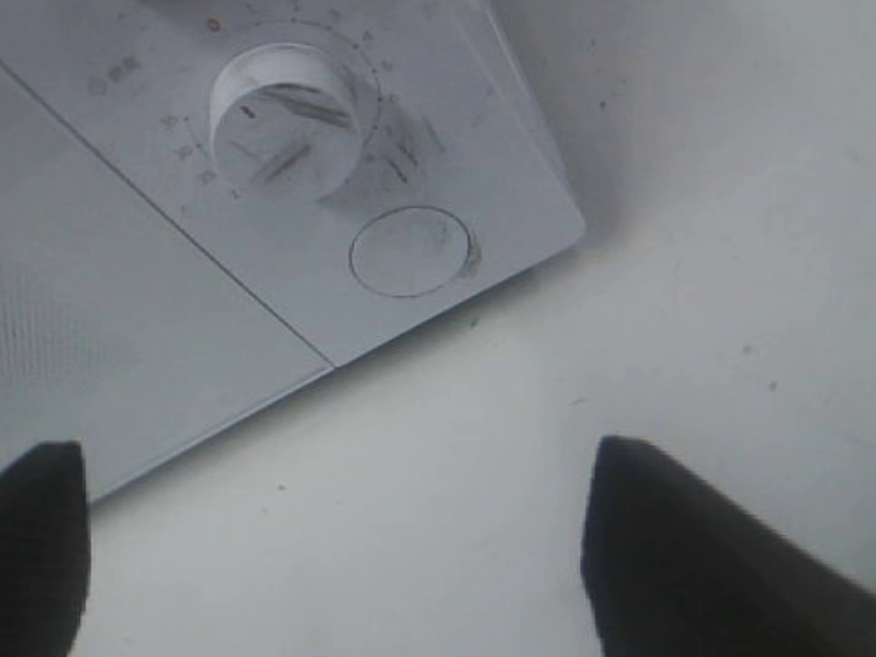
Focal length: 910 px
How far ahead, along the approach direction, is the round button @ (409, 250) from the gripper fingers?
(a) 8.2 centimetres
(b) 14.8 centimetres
b
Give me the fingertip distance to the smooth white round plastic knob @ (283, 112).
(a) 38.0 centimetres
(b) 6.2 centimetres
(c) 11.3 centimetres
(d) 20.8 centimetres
c
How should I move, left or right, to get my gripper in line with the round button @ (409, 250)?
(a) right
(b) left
a
